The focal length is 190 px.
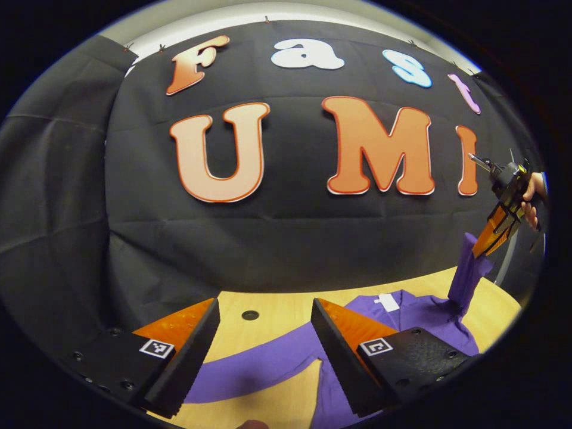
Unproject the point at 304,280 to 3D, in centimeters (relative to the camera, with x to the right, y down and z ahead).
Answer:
(7.3, 27.2, 65.2)

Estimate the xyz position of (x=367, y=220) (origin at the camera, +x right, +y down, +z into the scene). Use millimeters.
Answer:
(263, 19, 570)

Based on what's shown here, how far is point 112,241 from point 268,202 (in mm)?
669

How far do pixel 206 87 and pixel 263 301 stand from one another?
868 mm

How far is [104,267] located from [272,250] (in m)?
0.695

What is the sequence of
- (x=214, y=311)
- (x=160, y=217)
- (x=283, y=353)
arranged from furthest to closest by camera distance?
1. (x=160, y=217)
2. (x=283, y=353)
3. (x=214, y=311)

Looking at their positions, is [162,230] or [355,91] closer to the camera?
[355,91]

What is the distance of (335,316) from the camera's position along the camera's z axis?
0.118 m

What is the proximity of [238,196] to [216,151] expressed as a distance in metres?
0.178

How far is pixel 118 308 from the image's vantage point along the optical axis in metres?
0.477

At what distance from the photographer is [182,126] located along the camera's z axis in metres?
0.499

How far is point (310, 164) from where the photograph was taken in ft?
1.727

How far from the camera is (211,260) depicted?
63.3cm

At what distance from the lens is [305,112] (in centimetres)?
48.4

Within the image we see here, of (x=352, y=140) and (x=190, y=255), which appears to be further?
(x=190, y=255)

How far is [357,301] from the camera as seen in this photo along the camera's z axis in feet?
1.824

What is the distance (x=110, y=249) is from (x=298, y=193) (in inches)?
30.67

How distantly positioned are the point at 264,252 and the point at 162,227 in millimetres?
388

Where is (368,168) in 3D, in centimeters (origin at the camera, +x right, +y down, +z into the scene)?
(24.6, -15.3, 51.2)

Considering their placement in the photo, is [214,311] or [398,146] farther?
[398,146]

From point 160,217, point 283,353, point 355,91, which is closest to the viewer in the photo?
point 283,353

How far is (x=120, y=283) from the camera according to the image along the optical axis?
0.512 meters

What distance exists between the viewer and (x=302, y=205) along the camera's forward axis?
0.564 metres
